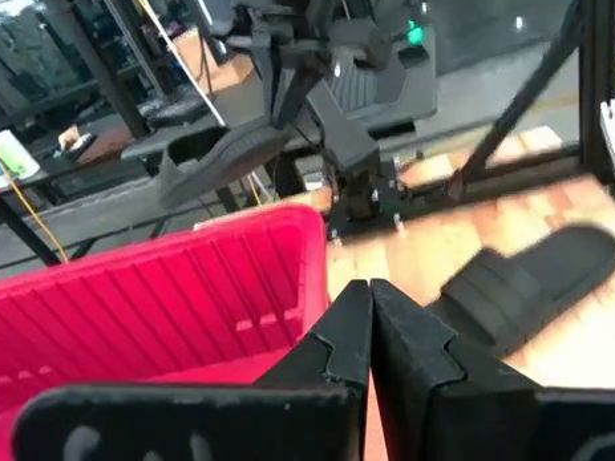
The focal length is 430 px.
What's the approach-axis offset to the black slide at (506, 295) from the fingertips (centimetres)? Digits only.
31.6

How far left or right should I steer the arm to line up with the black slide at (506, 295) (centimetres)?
right 18.1

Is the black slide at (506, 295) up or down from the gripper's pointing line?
down

